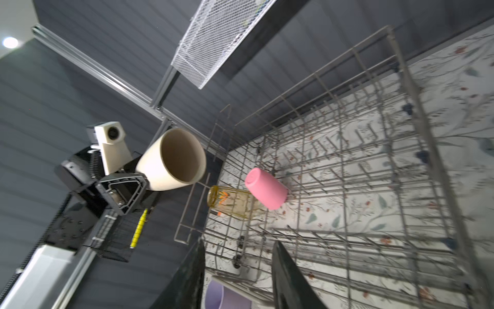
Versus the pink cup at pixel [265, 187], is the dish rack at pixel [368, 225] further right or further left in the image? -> right
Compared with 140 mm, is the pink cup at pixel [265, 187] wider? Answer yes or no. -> no
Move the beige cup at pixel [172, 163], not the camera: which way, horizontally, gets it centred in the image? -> right
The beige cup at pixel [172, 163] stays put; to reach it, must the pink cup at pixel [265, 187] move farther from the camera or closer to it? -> closer
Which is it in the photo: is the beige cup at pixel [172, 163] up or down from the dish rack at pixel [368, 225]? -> up
